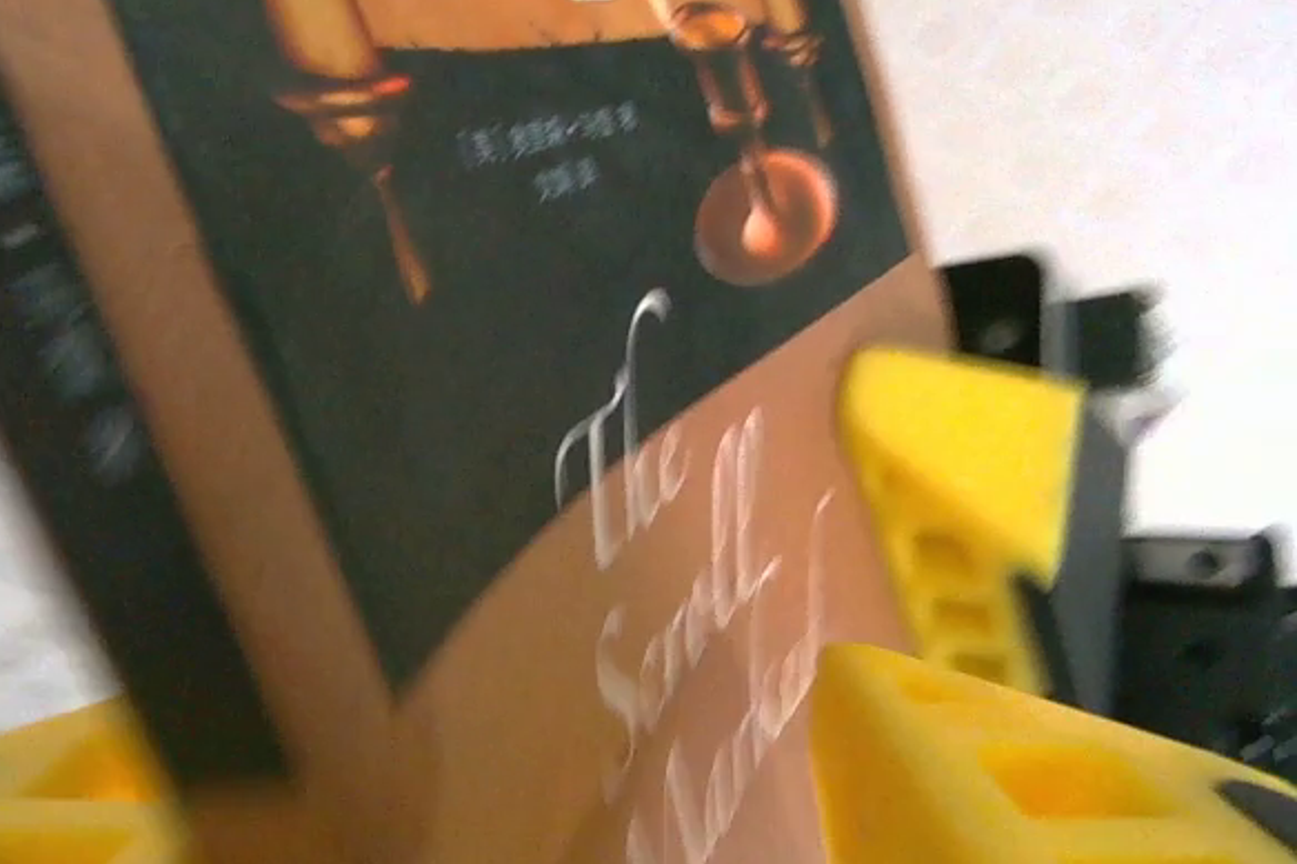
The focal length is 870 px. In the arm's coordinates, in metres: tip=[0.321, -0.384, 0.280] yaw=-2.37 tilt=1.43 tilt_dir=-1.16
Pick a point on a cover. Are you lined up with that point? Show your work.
Cover: at (543, 396)
Where the gripper would land if lowered straight down: (592, 686)
Offset right in the picture ≈ -0.034 m
Offset up in the picture ≈ 0.012 m
Picture right, in the arm's axes = (cos(yaw), sin(yaw)) = (cos(-2.37), sin(-2.37)) = (-0.717, -0.697)
Picture up, in the arm's axes = (-sin(yaw), cos(yaw)) = (0.697, -0.717)
Move = offset right × picture right + offset up × picture up = -0.034 × (-0.717, -0.697) + 0.012 × (0.697, -0.717) = (0.033, 0.015) m
New position = tip + move = (0.321, -0.384) + (0.033, 0.015) = (0.354, -0.369) m
Distance to move = √(0.033² + 0.015²) = 0.036 m
Lined up (within 0.02 m)? 0.036 ≥ 0.02, so no
